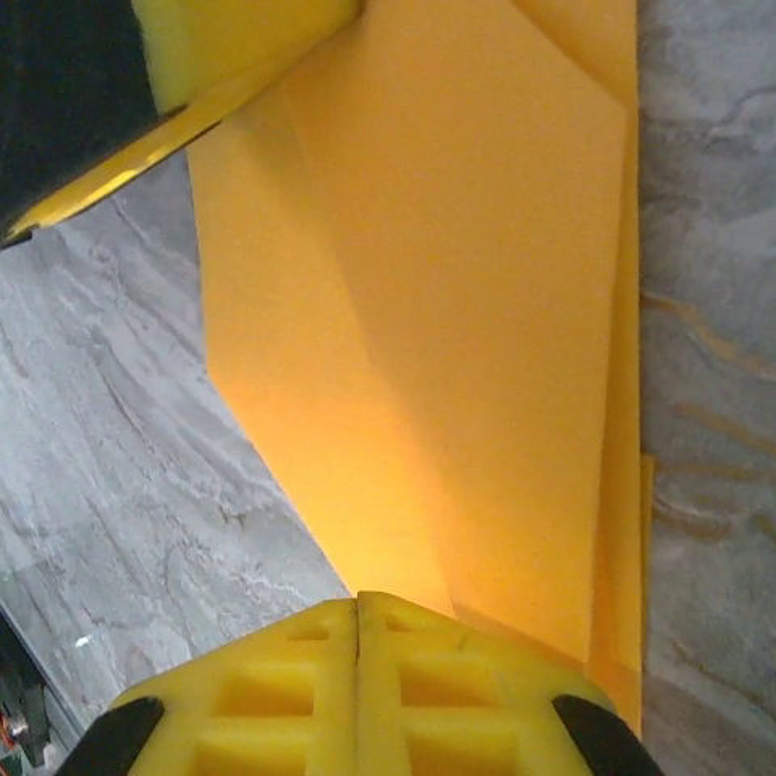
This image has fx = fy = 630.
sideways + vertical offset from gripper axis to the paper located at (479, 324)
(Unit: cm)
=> Right by 1.7 centimeters, then up by 4.2 centimeters
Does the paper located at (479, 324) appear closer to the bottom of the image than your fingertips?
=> No
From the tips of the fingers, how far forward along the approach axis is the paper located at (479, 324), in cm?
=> 1.6 centimeters
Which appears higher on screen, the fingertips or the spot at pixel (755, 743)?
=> The fingertips
